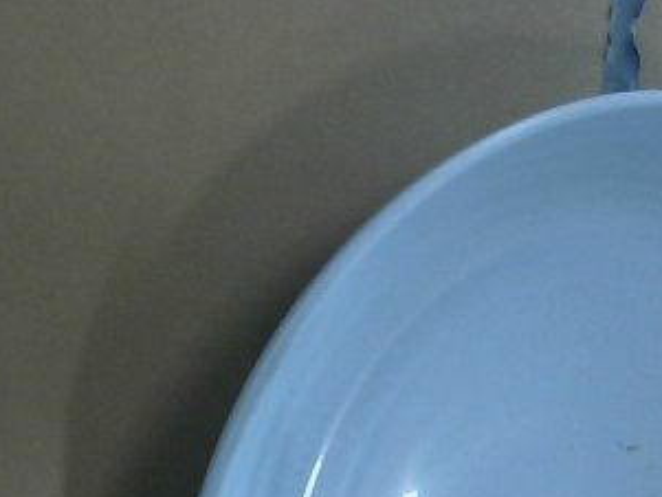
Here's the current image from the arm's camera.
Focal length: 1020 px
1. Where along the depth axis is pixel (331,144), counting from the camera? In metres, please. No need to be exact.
0.20 metres.
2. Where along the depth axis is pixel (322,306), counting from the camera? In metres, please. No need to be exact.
0.17 metres.
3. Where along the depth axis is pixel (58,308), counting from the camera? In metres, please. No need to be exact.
0.18 metres.
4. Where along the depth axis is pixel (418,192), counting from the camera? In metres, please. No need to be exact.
0.17 metres.
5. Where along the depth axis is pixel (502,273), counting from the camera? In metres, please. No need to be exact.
0.21 metres.
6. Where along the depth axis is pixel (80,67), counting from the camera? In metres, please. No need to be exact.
0.18 metres.
